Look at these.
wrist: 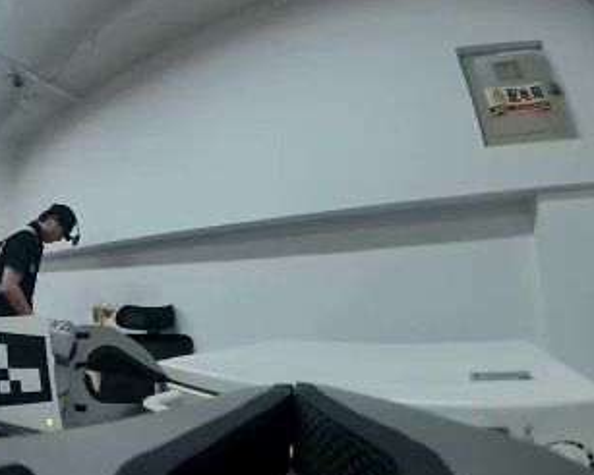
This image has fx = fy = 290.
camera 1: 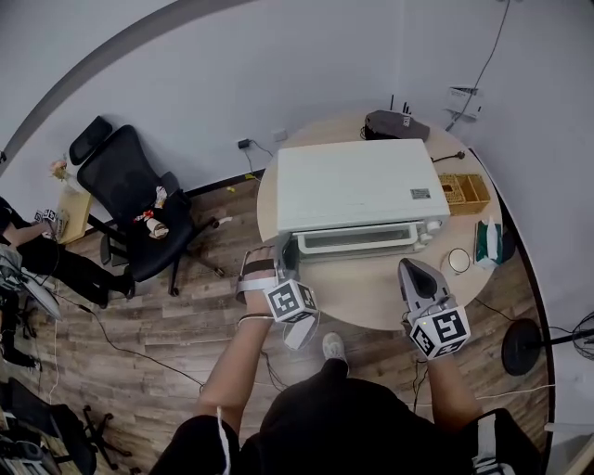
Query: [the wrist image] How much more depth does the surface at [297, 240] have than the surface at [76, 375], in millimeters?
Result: 1274
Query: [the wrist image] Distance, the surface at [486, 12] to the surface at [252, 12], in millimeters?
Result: 1510
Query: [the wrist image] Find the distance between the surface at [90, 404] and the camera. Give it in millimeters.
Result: 202
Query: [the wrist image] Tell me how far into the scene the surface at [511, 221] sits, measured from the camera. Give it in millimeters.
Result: 1127
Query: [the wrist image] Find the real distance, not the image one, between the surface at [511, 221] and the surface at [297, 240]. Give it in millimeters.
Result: 1015
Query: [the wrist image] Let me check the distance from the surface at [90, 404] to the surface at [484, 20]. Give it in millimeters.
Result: 1991
